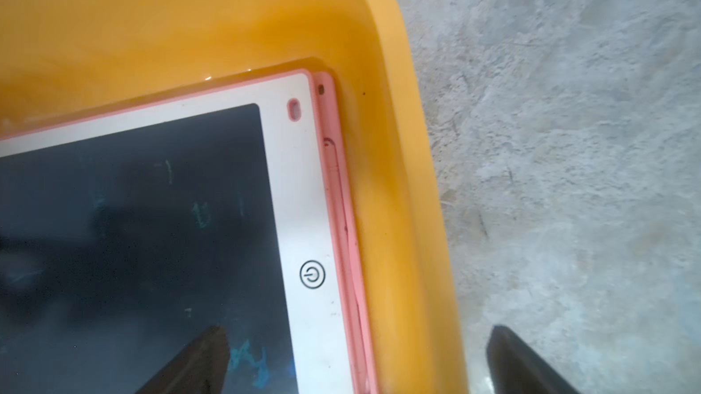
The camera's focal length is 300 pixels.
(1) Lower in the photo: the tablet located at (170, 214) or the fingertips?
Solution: The fingertips are lower in the photo.
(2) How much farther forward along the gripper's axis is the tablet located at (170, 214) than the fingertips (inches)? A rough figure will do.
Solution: 2 inches along the approach axis.
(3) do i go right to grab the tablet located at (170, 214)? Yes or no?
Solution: No.
